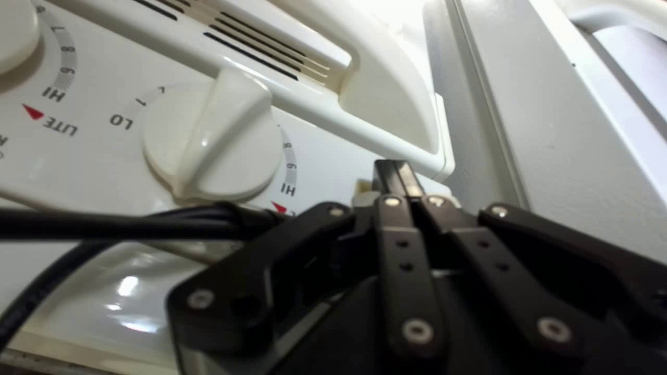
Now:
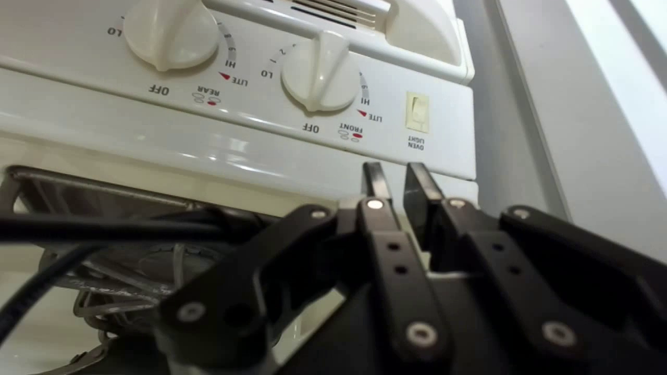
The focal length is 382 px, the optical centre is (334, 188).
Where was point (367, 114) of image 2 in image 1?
[285, 211]
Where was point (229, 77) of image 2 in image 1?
[42, 116]
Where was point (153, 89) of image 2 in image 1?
out of view
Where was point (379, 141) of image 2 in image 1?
hidden
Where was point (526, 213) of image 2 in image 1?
on the gripper
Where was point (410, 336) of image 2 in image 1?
on the gripper
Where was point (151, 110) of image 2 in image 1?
out of view
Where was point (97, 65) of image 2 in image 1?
out of view
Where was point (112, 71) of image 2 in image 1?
out of view
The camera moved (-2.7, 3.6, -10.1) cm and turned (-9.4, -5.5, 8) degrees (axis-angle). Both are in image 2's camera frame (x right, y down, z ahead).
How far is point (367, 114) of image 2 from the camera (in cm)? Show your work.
Match in image 1: (285, 211)
Lens distortion: small
With the camera's turn undone = (285, 211) rotated by (9.4, 5.5, -8) degrees = (321, 152)
Shift in x = 321 - 367 = -46 px
Pixels from centre = 321 - 334 = -13 px
Depth = (focal length * move right - pixels from centre * move ahead) / shift = (382 * (-2.7) - (-13) * (-10.1)) / (-46) = (-1031.4 - 131.3) / (-46) = -1162.7 / (-46) = 25.3 cm
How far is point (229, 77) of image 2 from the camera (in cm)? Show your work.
Match in image 1: (42, 116)
Lens distortion: small
With the camera's turn undone = (42, 116) rotated by (9.4, 5.5, -8) degrees = (76, 94)
Shift in x = 76 - 229 = -153 px
Pixels from centre = 76 - 334 = -258 px
Depth = (focal length * move right - pixels from centre * move ahead) / shift = (382 * (-2.7) - (-258) * (-10.1)) / (-153) = (-1031.4 - 2605.8) / (-153) = -3637.2 / (-153) = 23.8 cm
